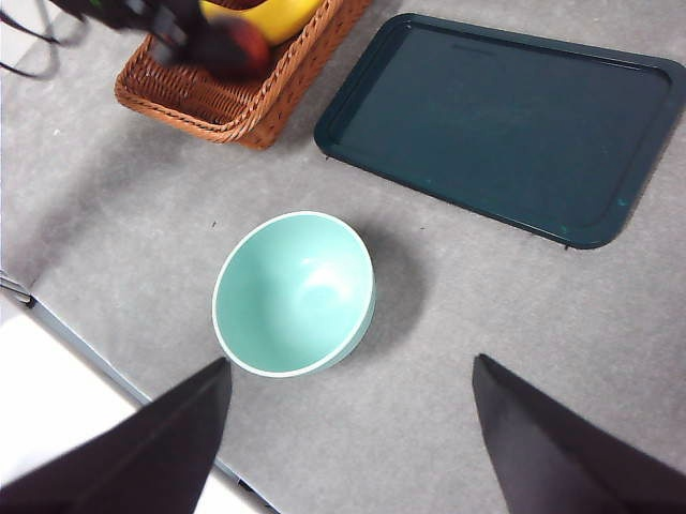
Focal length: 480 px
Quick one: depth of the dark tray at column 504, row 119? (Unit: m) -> 0.387
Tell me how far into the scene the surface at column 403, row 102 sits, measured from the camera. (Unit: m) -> 0.429
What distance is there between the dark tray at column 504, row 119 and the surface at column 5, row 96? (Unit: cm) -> 67.3
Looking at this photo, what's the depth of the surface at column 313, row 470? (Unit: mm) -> 331
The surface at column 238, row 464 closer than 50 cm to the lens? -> yes
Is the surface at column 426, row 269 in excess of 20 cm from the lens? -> yes
